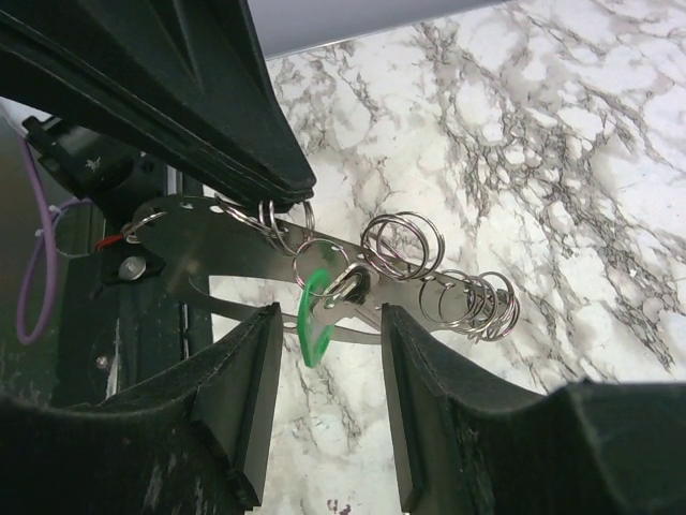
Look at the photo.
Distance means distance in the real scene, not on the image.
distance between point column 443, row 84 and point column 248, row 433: 21.5in
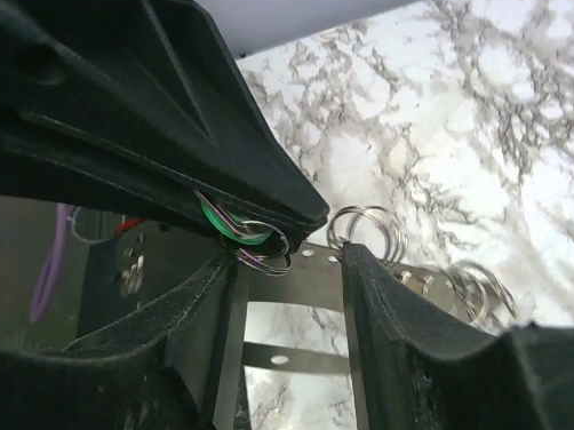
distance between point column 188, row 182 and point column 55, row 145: 1.2in
